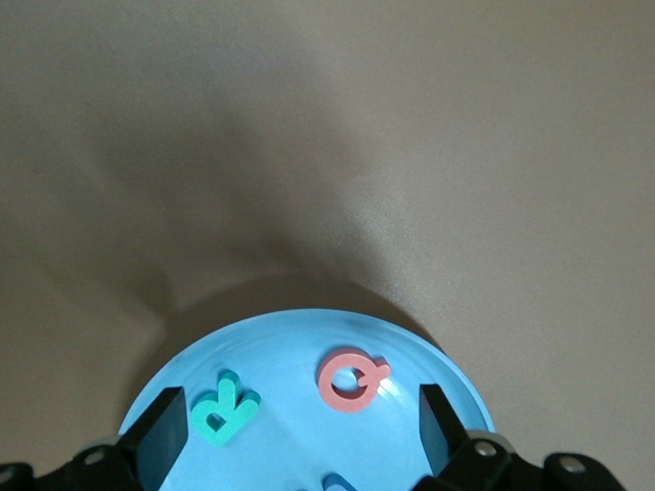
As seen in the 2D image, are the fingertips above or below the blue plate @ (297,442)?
Above
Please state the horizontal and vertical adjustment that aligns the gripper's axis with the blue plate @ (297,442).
Left 0.6 cm, down 5.1 cm
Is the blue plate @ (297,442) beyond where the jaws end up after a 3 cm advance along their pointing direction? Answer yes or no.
Yes
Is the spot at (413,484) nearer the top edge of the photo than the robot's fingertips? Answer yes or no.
No
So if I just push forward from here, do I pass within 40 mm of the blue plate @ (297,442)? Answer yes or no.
No
